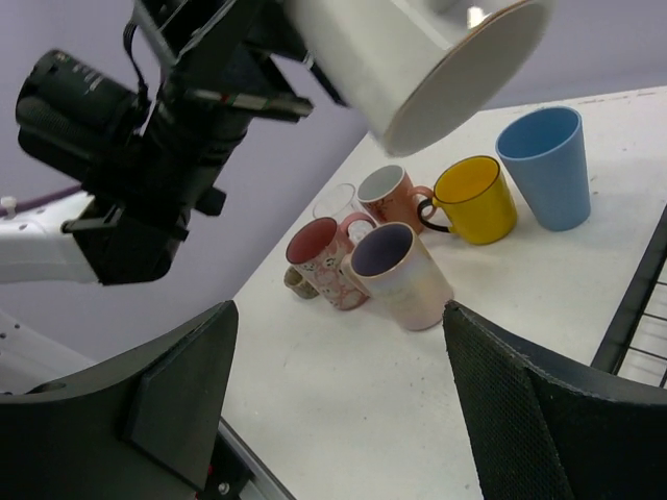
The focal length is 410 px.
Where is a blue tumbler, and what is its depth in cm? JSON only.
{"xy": [542, 167], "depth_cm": 42.2}
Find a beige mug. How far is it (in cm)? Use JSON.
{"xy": [401, 276], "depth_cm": 44.9}
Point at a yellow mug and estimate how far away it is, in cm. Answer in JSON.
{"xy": [474, 198], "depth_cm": 49.2}
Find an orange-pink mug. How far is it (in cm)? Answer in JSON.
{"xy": [389, 191], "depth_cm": 57.0}
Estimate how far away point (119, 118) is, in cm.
25.6
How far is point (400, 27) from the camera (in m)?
0.147
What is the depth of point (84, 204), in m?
0.310
